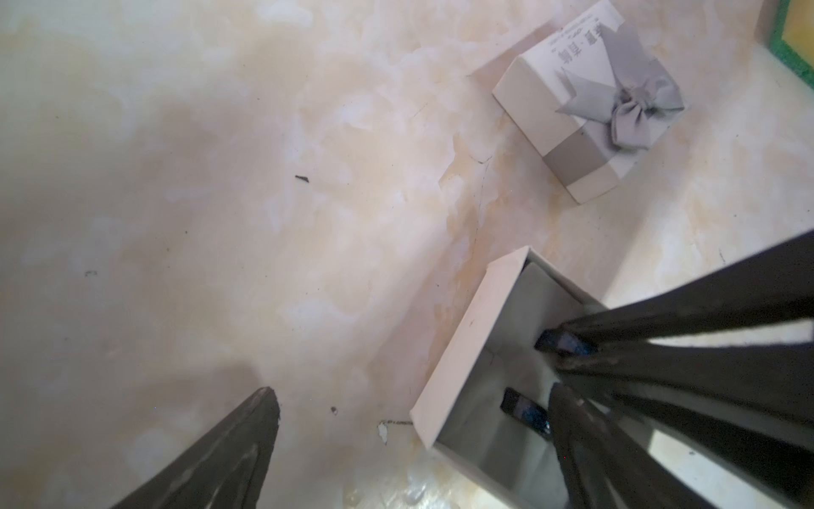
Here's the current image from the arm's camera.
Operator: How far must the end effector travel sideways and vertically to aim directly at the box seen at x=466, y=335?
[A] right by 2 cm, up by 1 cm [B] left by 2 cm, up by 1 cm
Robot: A
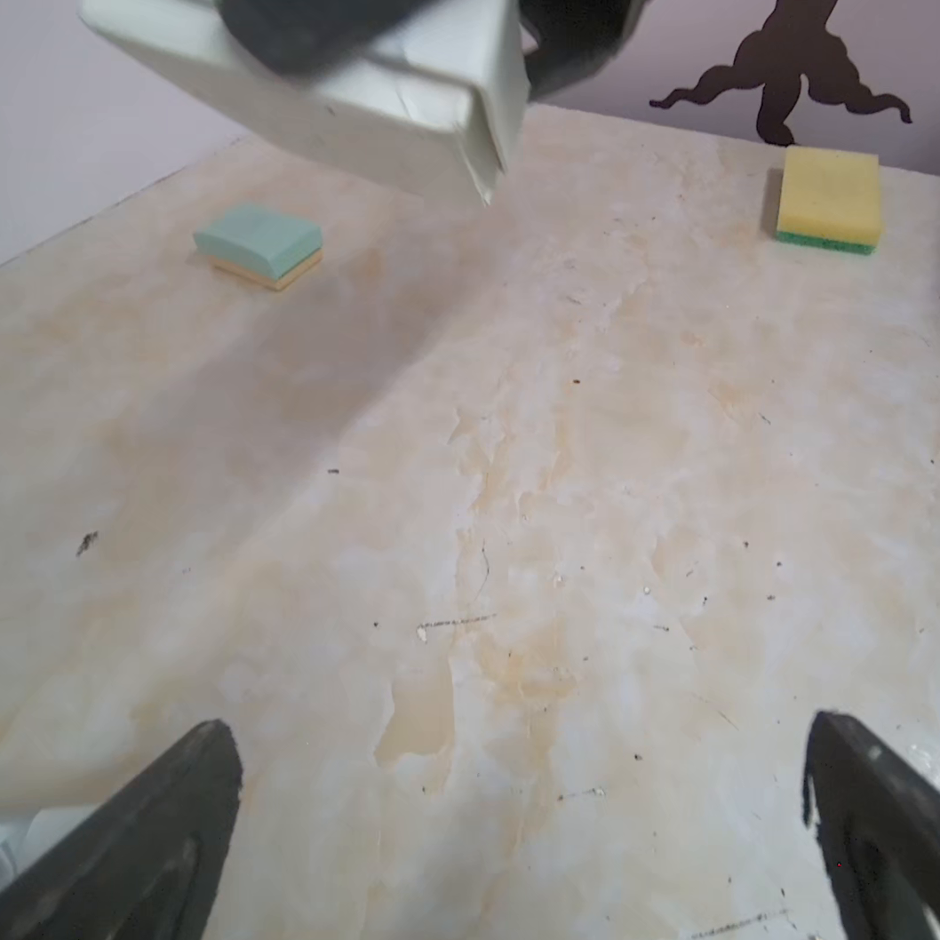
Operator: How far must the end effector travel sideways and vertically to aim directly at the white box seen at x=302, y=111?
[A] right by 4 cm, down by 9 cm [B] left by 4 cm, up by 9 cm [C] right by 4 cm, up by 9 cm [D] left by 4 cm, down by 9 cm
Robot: B
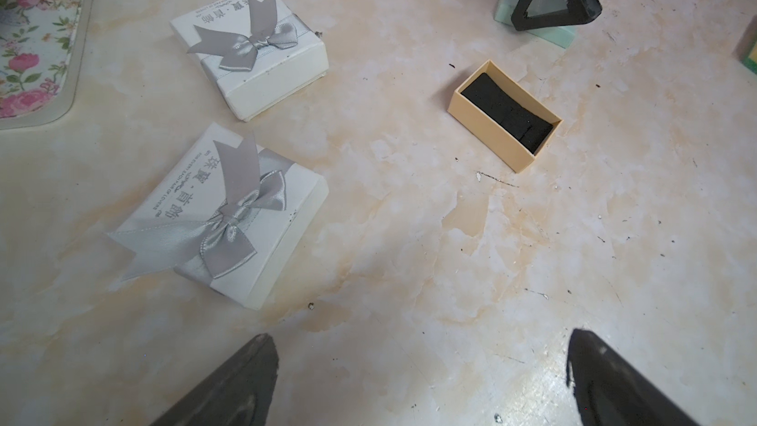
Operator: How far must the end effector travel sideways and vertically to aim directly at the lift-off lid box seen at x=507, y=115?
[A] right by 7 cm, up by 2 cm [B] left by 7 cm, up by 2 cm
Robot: A
